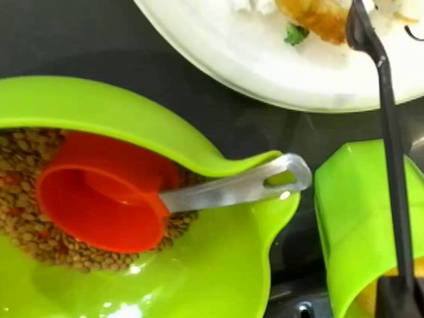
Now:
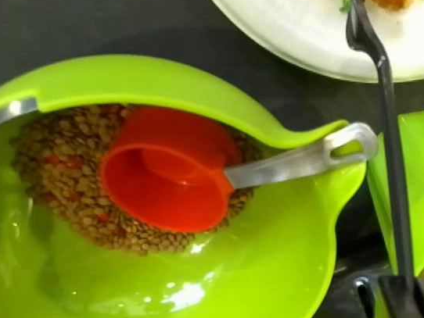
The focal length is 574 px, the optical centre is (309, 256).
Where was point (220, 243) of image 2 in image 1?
[161, 264]
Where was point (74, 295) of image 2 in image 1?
[6, 312]
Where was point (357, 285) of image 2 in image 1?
[301, 310]
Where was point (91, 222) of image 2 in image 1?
[32, 238]
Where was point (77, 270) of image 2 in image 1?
[14, 286]
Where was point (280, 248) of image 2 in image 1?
[221, 272]
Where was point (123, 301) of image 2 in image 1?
out of view
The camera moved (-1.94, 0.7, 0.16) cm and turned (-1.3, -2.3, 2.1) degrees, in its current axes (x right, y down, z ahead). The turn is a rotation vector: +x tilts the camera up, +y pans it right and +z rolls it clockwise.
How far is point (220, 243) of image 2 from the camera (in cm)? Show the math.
In image 1: (161, 264)
Lens distortion: small
With the camera's turn undone = (161, 264) rotated by (1.3, 2.3, -2.1) degrees = (186, 256)
Shift in x = 186 − 220 = -34 px
Pixels from centre = 186 − 309 = -123 px
Depth = (focal length × move right − pixels from centre × move ahead) ÷ shift = (574 × (-1.94) − (-123) × 0.16) ÷ (-34) = (-1113.56 − (-19.68)) ÷ (-34) = -1093.88 ÷ (-34) = 32.2 cm
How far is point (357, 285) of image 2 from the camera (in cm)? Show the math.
In image 1: (301, 310)
Lens distortion: small
With the camera's turn undone = (301, 310) rotated by (1.3, 2.3, -2.1) degrees = (326, 297)
Shift in x = 326 − 357 = -31 px
Pixels from centre = 326 − 309 = 17 px
Depth = (focal length × move right − pixels from centre × move ahead) ÷ shift = (574 × (-1.94) − 17 × 0.16) ÷ (-31) = (-1113.56 − 2.72) ÷ (-31) = -1116.28 ÷ (-31) = 36.0 cm
